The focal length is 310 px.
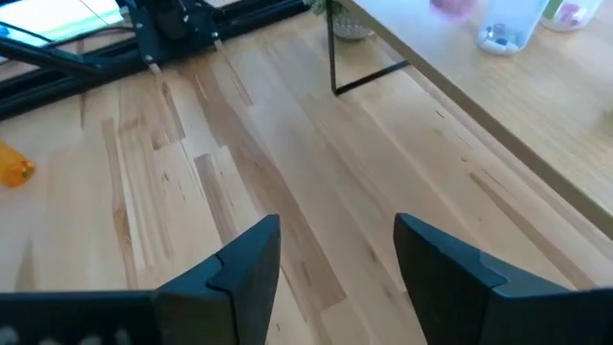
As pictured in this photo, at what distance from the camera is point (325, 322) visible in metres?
0.27

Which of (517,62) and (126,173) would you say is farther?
(126,173)

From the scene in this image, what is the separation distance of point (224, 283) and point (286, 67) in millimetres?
442

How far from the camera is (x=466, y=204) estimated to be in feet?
1.04

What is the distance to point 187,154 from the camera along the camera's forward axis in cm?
38.7

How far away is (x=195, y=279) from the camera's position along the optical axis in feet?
0.20

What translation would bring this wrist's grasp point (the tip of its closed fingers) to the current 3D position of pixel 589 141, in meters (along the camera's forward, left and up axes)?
(0.067, -0.148, 0.037)

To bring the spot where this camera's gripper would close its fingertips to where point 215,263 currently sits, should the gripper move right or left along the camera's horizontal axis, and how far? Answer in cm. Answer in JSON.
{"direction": "left", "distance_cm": 3.2}

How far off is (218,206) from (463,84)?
0.862 ft

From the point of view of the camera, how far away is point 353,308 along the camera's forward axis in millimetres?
273

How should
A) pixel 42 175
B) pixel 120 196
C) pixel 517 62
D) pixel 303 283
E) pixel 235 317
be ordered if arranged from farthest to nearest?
1. pixel 42 175
2. pixel 120 196
3. pixel 303 283
4. pixel 517 62
5. pixel 235 317

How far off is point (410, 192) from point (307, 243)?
0.12 m

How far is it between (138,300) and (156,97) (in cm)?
48.4

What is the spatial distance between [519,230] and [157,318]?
1.130 feet

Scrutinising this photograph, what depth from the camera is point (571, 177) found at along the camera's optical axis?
16.5 cm

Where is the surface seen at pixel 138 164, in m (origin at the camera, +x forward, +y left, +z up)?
(0.386, 0.218, 0.011)

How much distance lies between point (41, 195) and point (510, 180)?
21.25 inches

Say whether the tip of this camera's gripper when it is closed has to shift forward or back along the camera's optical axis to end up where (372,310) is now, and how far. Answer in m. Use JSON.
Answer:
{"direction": "forward", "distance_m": 0.162}

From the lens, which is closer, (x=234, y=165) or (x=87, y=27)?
(x=234, y=165)

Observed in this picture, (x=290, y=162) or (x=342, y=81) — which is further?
(x=342, y=81)

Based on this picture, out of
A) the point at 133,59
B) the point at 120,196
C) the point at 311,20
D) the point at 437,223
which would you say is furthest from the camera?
the point at 311,20

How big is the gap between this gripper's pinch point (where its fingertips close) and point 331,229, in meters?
0.21

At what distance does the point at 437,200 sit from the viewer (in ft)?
1.06

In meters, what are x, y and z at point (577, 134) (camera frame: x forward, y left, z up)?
(0.179, -0.154, 0.023)

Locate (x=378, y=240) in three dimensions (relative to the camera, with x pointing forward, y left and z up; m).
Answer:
(0.305, -0.065, -0.065)

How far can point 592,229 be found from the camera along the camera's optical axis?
0.963ft

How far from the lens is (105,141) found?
1.353 ft
